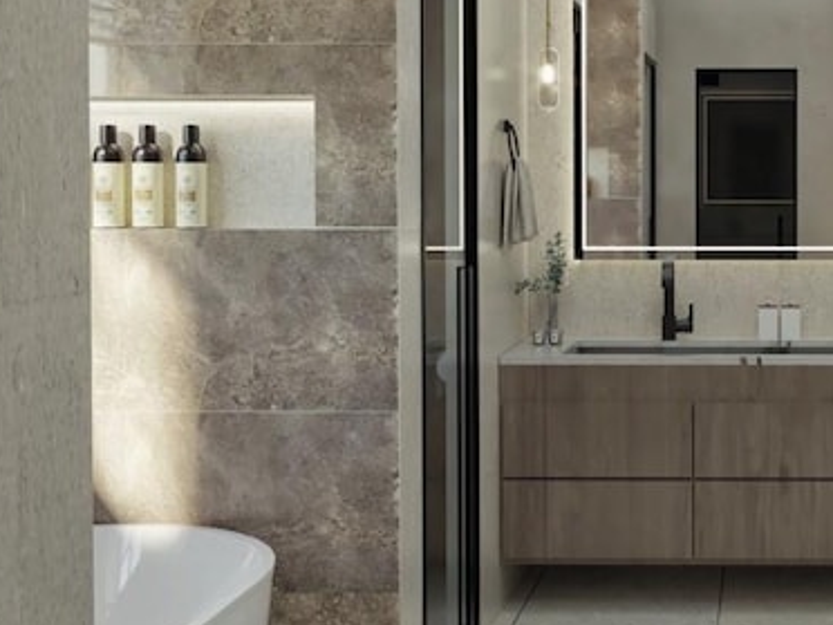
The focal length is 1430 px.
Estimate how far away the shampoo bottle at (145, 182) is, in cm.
309.6
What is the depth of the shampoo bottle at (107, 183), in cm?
311.9
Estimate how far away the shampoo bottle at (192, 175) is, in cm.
310.0
